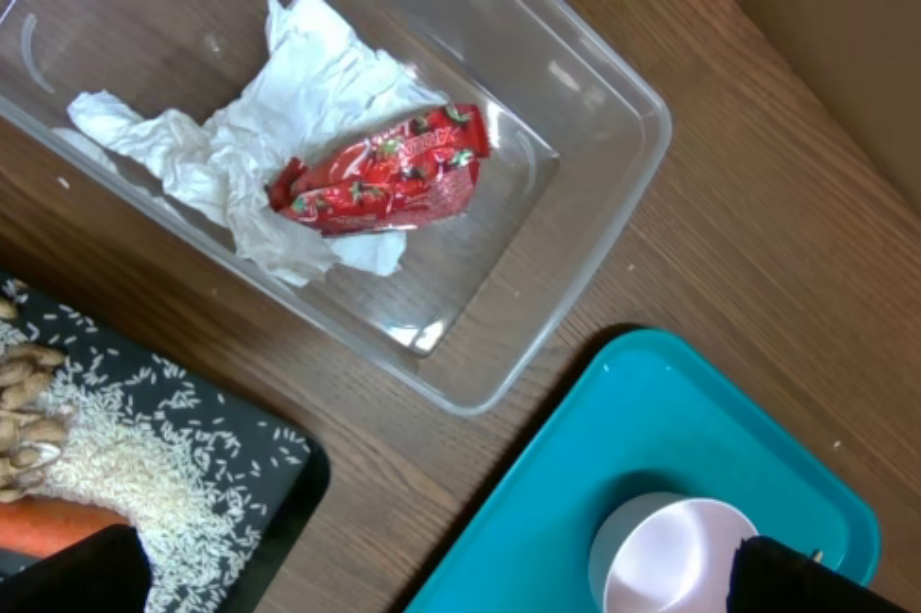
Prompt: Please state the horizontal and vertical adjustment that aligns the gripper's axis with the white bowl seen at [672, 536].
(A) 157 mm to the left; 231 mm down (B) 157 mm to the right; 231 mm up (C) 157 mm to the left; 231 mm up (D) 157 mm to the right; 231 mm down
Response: (D) 157 mm to the right; 231 mm down

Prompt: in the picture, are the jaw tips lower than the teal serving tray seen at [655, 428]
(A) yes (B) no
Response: (A) yes

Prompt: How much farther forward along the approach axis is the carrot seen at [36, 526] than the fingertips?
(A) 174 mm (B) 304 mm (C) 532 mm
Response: (A) 174 mm

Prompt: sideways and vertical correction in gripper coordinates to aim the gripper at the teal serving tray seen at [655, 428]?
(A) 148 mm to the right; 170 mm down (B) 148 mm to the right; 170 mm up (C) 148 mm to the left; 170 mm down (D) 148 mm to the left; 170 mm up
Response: (A) 148 mm to the right; 170 mm down

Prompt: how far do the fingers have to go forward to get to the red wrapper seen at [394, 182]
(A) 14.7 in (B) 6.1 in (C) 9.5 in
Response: (C) 9.5 in

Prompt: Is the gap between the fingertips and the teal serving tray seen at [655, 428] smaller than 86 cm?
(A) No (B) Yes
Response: (B) Yes

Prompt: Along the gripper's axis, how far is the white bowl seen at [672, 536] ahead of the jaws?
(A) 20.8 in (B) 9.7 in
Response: (B) 9.7 in

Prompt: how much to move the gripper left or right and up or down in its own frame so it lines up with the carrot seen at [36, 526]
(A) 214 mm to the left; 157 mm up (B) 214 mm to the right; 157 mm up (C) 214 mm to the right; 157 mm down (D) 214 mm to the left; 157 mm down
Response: (D) 214 mm to the left; 157 mm down

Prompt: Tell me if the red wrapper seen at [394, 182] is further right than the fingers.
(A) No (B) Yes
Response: (A) No

